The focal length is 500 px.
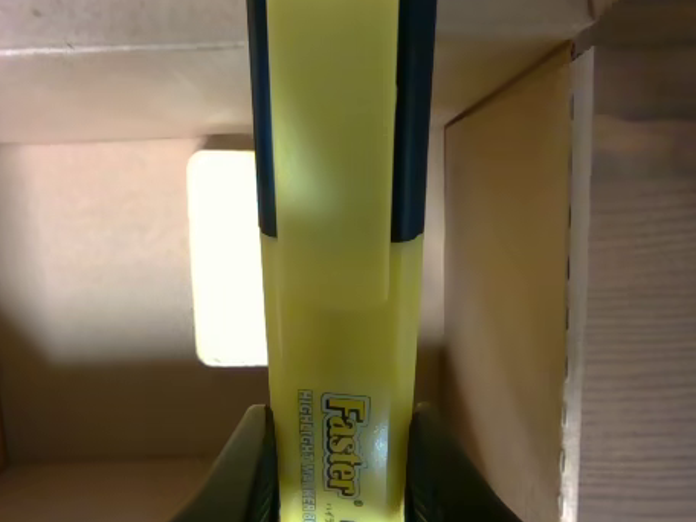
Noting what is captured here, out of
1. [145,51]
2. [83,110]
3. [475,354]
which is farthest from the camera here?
[475,354]

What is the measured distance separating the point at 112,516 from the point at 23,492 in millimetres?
44

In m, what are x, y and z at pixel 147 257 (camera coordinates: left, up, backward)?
(0.079, 0.001, -0.192)

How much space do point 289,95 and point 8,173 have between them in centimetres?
17.4

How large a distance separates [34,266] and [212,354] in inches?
3.14

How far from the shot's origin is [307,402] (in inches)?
3.02

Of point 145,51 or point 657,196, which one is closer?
point 145,51

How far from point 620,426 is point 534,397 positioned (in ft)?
0.408

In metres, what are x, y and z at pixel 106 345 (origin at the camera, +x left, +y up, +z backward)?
(0.097, -0.034, -0.196)

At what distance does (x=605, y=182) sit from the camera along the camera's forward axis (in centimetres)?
19.6

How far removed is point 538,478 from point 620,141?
140 millimetres

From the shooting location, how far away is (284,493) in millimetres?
83

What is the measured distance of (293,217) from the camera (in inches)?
2.68

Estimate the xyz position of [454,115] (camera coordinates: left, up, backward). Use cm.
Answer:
(-3.5, 4.8, -16.5)

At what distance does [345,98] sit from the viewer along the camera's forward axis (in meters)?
0.062

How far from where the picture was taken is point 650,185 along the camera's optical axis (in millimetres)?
197

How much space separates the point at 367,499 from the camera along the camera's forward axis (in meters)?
0.081

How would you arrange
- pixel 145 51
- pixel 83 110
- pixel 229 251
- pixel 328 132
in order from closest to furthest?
1. pixel 328 132
2. pixel 145 51
3. pixel 83 110
4. pixel 229 251

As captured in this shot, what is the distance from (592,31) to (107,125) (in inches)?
5.53

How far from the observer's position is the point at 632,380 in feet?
0.678

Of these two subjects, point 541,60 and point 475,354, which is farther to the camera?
point 475,354

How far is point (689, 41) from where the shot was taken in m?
0.189

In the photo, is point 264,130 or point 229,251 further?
point 229,251
